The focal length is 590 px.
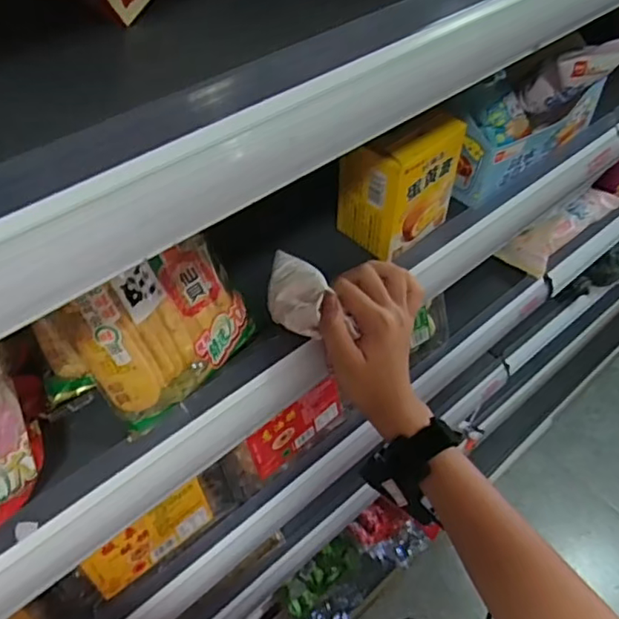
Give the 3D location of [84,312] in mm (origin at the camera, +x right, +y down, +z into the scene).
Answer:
(-139, 2, 365)

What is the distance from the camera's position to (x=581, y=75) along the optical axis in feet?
1.80

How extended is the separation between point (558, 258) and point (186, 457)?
26.05 inches

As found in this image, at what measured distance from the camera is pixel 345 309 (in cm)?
45.4

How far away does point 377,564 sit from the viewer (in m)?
1.06

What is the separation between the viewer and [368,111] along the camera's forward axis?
324 millimetres

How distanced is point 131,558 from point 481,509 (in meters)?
0.32

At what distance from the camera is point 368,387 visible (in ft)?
1.49

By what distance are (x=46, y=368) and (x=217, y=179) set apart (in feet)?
0.73

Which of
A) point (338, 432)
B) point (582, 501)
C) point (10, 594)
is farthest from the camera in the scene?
point (582, 501)

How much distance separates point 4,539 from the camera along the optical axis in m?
0.36

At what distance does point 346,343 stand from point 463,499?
0.14 meters

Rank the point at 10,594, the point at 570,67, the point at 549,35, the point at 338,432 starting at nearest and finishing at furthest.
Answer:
the point at 10,594
the point at 549,35
the point at 570,67
the point at 338,432

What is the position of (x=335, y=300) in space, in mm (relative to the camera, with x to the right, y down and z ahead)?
(20, -7, 445)

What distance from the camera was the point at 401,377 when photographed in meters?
0.47

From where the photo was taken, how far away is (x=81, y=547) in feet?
1.30

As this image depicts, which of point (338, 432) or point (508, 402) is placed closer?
point (338, 432)

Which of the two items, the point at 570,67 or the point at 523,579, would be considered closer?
the point at 523,579

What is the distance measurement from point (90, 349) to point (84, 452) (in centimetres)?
7.5

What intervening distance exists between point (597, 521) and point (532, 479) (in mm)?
193

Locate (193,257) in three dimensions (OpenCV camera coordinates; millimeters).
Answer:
(-84, -37, 424)

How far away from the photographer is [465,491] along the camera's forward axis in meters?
0.43

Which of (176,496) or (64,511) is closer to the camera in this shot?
(64,511)
